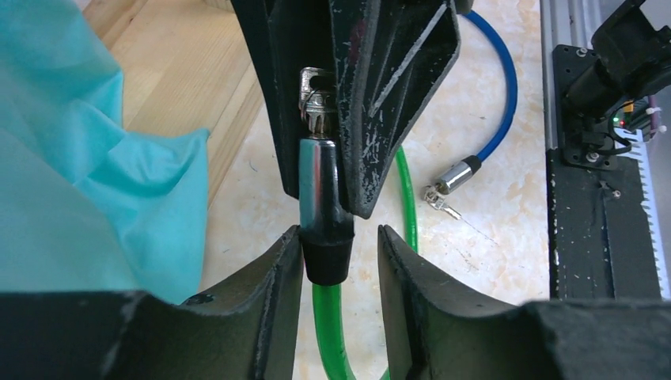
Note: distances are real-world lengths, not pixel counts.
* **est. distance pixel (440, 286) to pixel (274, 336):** 4.1 centimeters.
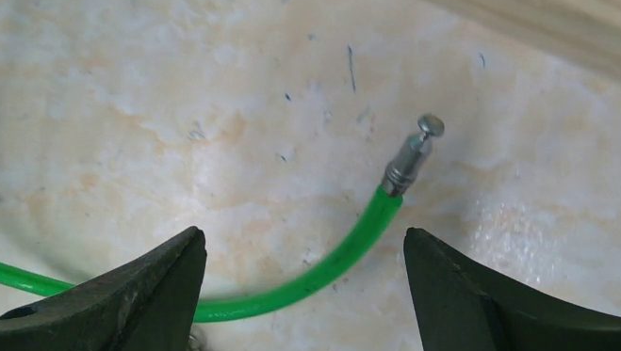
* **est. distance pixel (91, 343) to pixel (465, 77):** 19.3 centimeters.
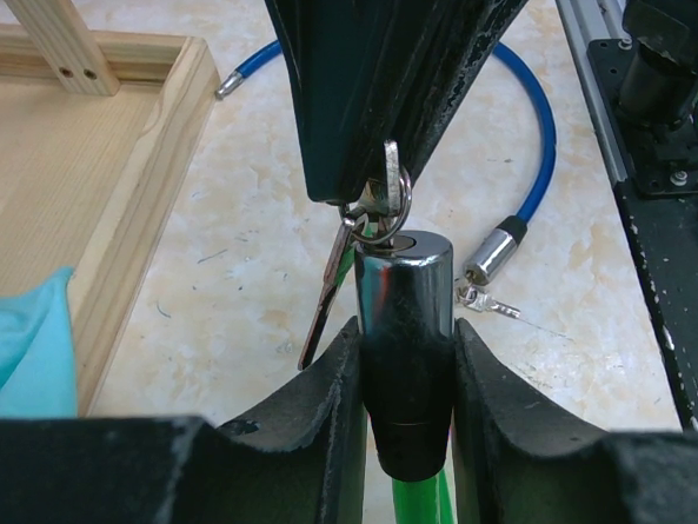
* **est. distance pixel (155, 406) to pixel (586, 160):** 39.3 centimeters.
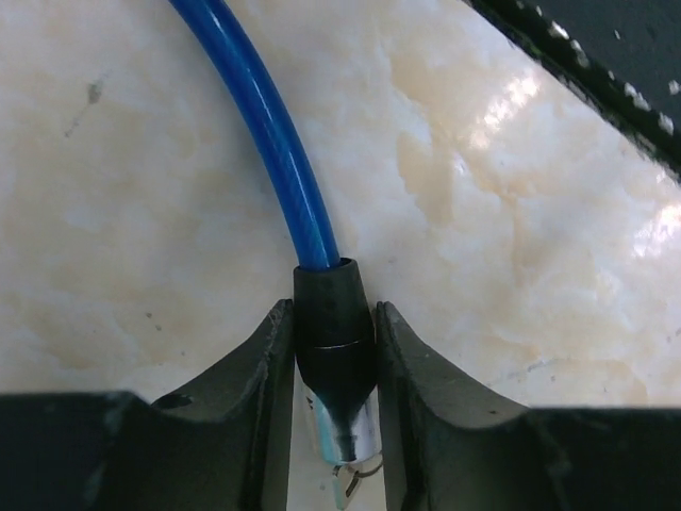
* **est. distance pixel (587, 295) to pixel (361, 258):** 7.2 centimeters.
